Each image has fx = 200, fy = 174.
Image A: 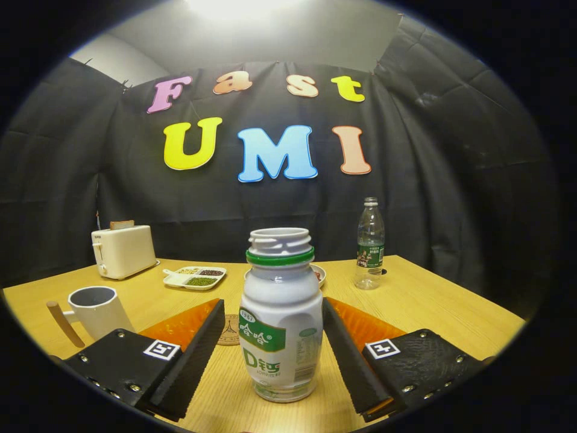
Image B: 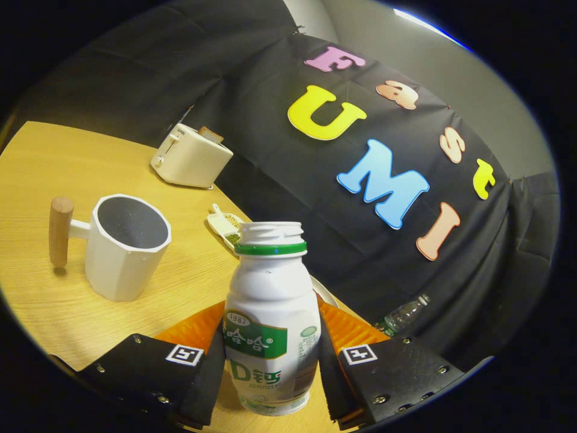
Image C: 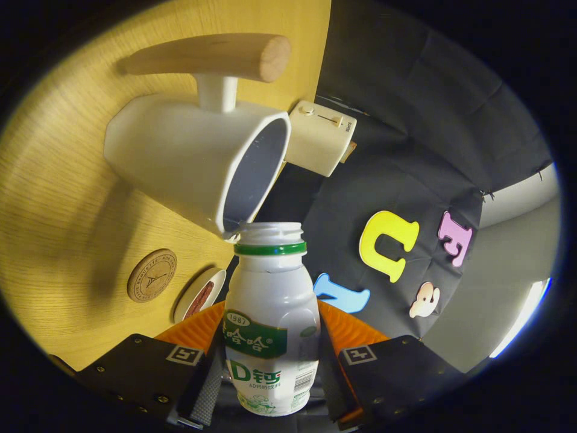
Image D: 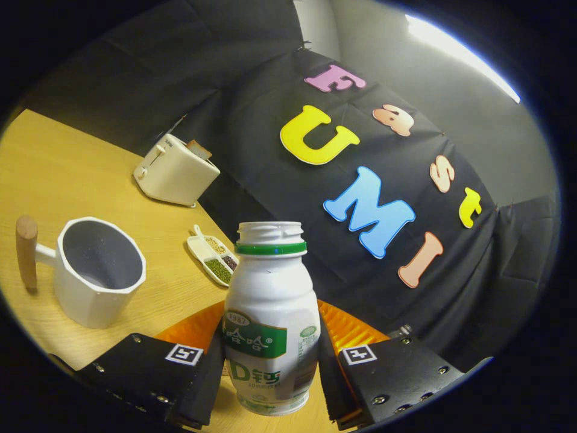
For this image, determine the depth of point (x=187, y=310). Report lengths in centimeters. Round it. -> 21
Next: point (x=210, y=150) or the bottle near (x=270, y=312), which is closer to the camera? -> bottle near (x=270, y=312)
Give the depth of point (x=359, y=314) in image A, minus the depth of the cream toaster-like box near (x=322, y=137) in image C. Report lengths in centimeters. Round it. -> -30
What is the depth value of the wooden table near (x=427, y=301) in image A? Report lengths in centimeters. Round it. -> 28
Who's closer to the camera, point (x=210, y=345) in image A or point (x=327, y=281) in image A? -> point (x=210, y=345) in image A
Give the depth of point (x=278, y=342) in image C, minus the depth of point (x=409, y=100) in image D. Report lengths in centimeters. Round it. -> -63
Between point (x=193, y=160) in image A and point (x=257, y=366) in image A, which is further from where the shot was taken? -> point (x=193, y=160) in image A
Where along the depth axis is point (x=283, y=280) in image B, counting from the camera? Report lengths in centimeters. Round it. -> 9
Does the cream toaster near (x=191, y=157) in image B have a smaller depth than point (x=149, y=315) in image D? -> No.
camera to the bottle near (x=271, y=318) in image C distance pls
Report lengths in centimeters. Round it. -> 8
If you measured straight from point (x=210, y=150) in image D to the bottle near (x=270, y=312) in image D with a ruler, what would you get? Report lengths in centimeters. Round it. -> 84
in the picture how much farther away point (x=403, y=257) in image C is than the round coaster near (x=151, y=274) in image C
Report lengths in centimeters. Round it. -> 53
